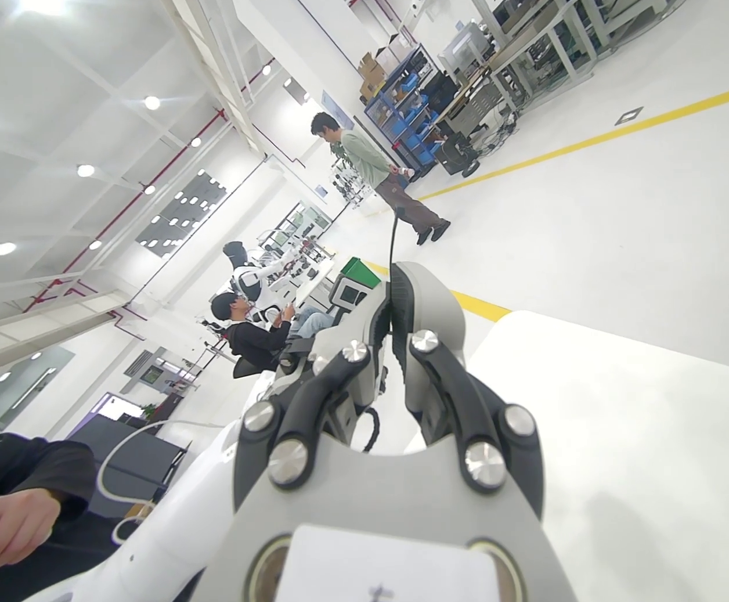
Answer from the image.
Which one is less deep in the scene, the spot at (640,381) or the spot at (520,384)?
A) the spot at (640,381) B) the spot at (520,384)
A)
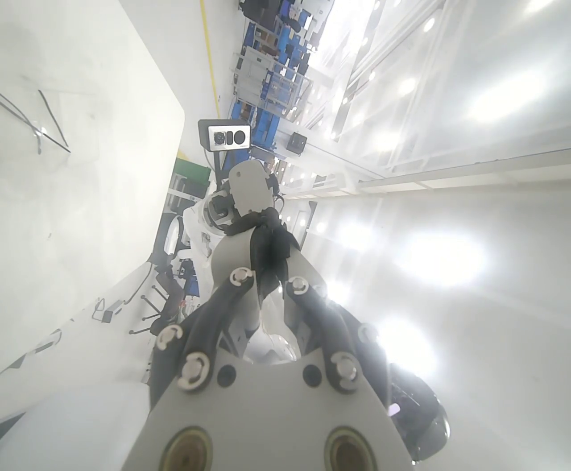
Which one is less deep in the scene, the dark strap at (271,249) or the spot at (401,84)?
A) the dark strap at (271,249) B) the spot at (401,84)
A)
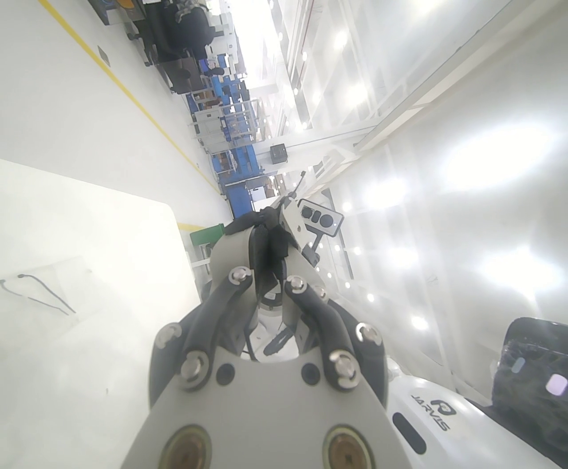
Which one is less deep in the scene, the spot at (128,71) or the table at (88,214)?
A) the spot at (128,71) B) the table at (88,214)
B)
